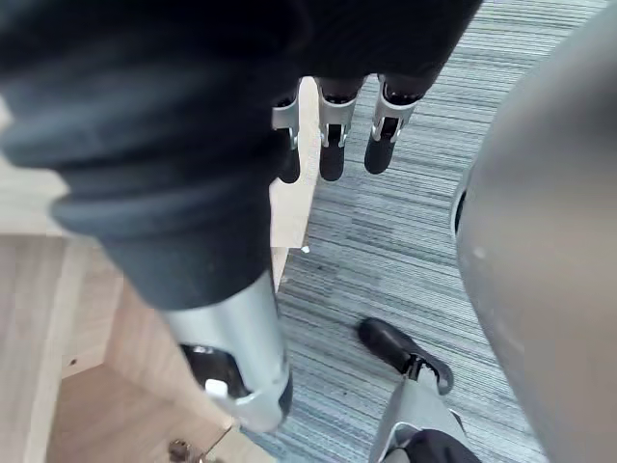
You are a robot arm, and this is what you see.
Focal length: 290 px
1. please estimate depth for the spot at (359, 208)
roughly 62.2 centimeters
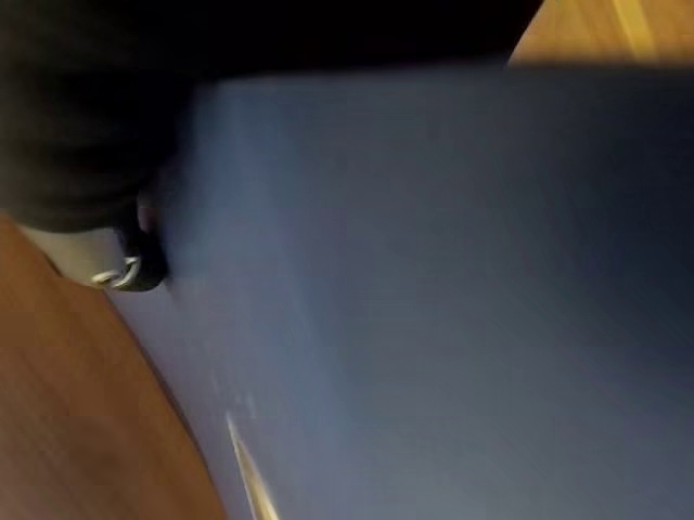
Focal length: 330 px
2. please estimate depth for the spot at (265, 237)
roughly 9.2 centimeters
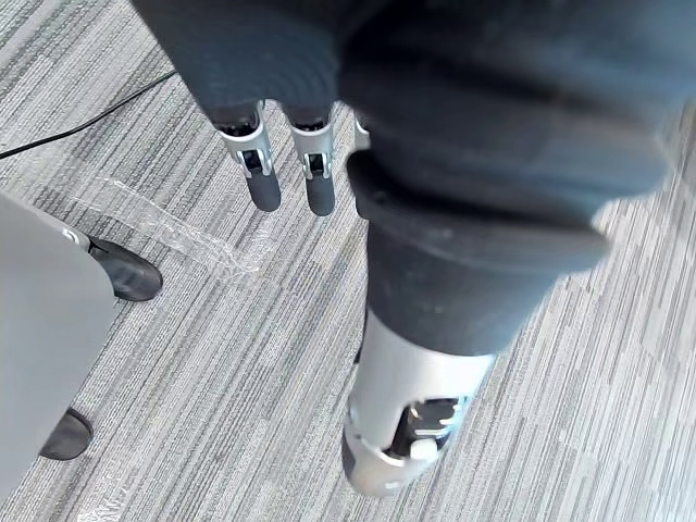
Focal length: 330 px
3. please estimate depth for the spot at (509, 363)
roughly 92.2 centimeters
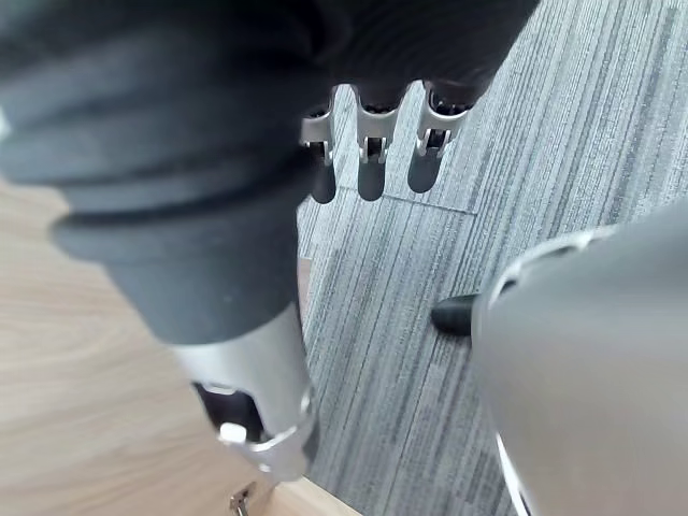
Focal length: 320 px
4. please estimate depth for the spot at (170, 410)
roughly 38.9 centimeters
